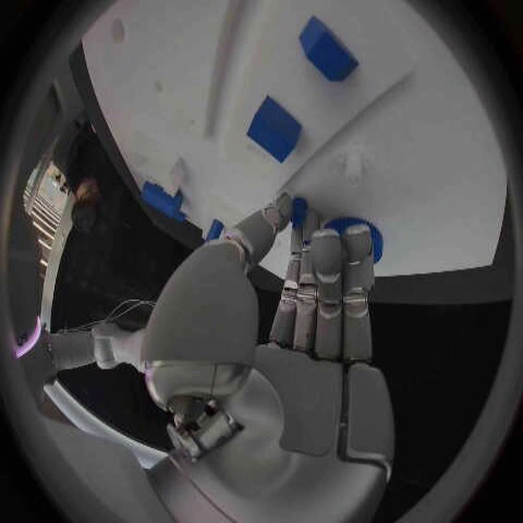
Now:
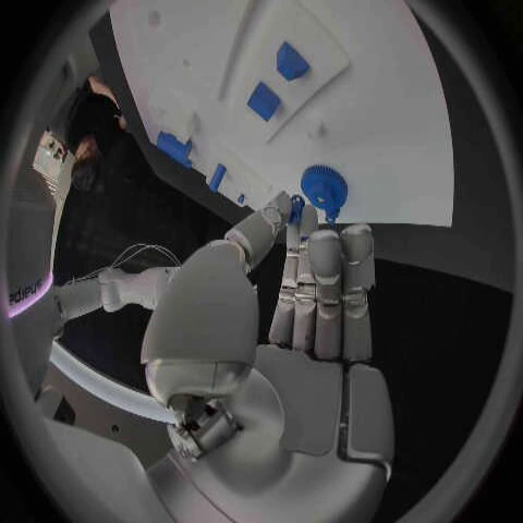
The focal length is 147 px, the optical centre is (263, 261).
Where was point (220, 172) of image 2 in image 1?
[217, 228]
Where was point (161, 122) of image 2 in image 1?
[145, 171]
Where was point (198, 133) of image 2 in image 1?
[188, 183]
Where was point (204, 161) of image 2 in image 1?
[198, 215]
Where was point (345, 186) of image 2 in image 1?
[381, 240]
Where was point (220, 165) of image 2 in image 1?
[217, 220]
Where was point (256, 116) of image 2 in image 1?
[263, 153]
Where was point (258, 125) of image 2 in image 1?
[267, 168]
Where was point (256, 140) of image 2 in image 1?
[262, 189]
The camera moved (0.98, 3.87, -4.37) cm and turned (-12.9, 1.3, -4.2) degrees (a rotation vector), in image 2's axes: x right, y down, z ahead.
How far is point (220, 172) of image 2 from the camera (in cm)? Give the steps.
In image 1: (217, 228)
Lens distortion: too large to triangulate
Estimated depth: about 21.5 cm
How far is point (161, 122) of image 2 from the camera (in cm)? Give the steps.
In image 1: (145, 171)
Lens distortion: too large to triangulate
Estimated depth: about 15.1 cm
